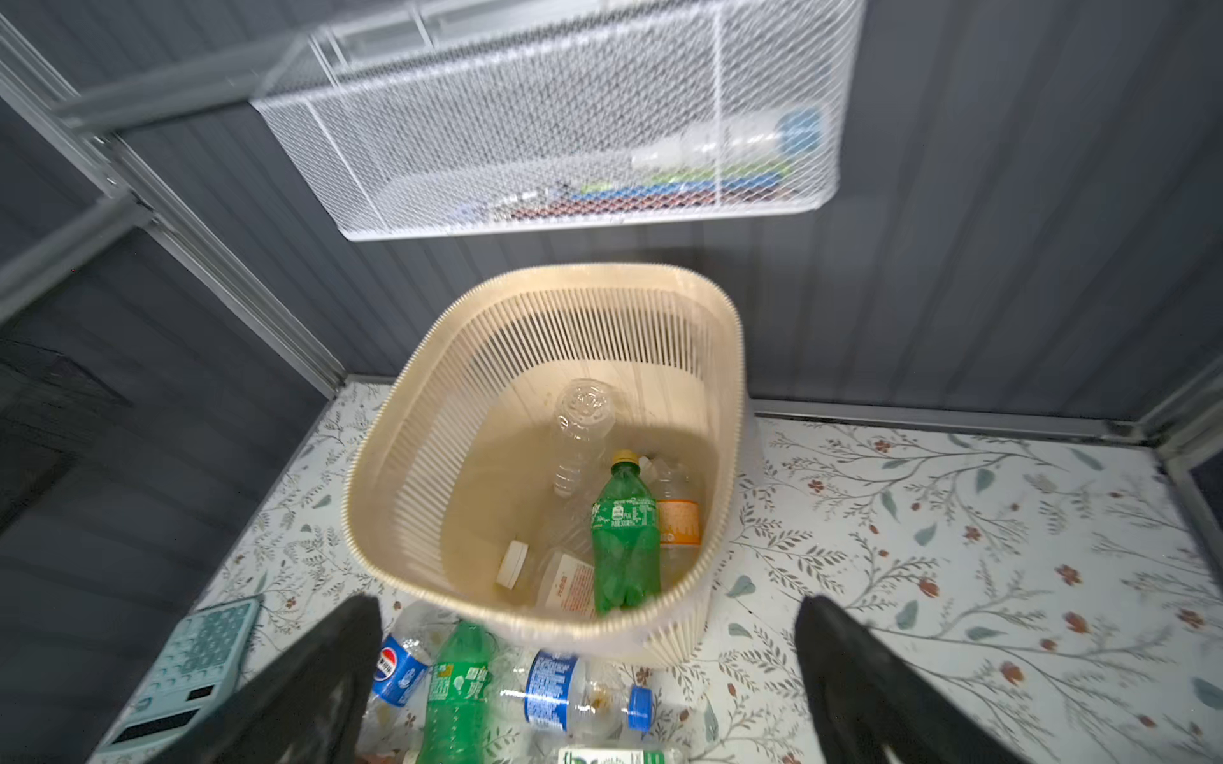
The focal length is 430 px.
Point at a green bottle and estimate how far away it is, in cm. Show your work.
Pixel: (626, 510)
Edges: (592, 533), (659, 530)
Size in the image = sqrt((659 - 592)**2 + (533 - 530)**2) = 67 px
Physical size ~ 6.3 cm
Distance = focal length * physical size / size in the image = 430 * 6.3 / 67 = 40.4 cm
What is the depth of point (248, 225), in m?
0.60
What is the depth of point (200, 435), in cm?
66.2
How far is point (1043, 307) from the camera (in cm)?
40.1
